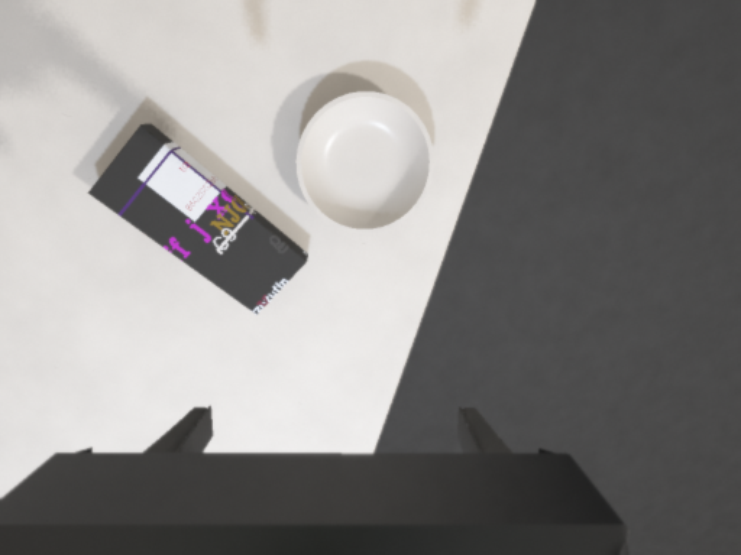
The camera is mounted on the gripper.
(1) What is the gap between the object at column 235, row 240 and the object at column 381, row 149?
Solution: 0.028 m.
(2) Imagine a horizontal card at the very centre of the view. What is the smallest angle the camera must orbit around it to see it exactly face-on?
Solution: 23°.
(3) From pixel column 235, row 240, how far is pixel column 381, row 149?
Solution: 0.111 m.
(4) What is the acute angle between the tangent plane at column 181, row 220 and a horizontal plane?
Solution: 0°.
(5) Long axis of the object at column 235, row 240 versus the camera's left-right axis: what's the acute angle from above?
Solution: 44°.
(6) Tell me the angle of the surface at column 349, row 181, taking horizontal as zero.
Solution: 0°.
